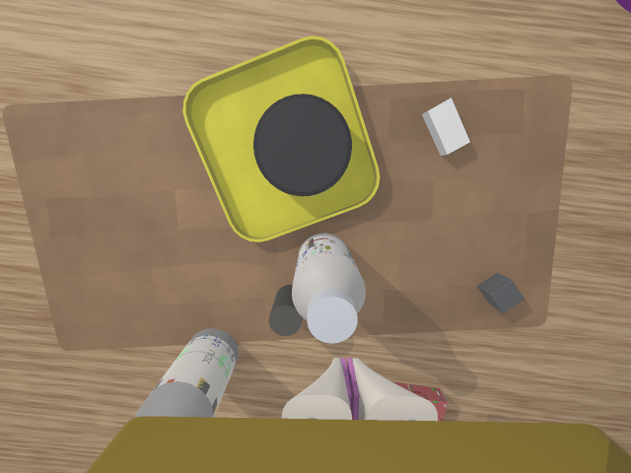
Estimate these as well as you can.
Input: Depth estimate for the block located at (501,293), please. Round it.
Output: Approximately 29 cm.
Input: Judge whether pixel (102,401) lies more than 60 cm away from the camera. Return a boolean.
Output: False
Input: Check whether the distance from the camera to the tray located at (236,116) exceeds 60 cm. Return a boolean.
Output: False
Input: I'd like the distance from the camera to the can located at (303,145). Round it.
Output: Approximately 25 cm.
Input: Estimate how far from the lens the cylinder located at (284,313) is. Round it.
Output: Approximately 27 cm.
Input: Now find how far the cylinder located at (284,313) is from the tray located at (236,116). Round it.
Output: Approximately 19 cm.
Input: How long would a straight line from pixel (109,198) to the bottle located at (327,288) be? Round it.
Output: Approximately 25 cm.
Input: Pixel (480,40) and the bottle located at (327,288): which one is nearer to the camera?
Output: The bottle located at (327,288).
